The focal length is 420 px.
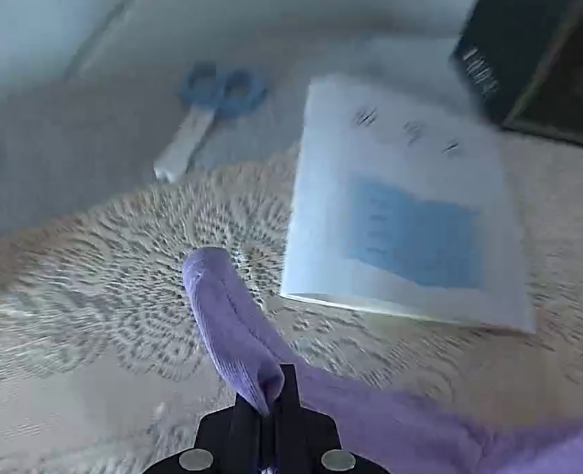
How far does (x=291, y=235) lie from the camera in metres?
0.283

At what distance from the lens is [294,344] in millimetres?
248

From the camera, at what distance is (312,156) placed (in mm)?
321

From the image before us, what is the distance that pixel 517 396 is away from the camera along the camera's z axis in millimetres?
249

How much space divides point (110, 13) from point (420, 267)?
43.6 cm

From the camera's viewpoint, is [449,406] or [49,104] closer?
[449,406]

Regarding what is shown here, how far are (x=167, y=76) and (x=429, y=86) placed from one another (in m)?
0.257

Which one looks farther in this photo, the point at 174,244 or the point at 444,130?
the point at 444,130

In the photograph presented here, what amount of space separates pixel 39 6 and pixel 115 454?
46.4 centimetres

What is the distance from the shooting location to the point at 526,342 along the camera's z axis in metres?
0.271

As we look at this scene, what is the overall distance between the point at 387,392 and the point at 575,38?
31.6 centimetres

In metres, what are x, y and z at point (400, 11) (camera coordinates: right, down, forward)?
(0.161, -0.329, 0.541)

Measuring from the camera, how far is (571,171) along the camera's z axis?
37.7cm

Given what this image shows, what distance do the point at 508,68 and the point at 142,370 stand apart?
1.293 feet

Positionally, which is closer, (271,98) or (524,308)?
(524,308)

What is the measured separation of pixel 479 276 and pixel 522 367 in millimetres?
74

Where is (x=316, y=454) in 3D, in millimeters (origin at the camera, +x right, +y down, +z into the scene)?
(6, 46, 82)

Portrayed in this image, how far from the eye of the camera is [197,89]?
35.2 centimetres

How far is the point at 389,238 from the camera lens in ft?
0.939

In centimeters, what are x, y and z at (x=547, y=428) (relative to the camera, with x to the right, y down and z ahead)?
(18.4, 13.1, 23.8)

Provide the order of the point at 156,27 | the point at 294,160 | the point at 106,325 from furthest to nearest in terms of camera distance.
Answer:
the point at 156,27
the point at 294,160
the point at 106,325

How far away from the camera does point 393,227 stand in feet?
0.958

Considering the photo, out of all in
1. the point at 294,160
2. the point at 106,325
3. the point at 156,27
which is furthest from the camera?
the point at 156,27
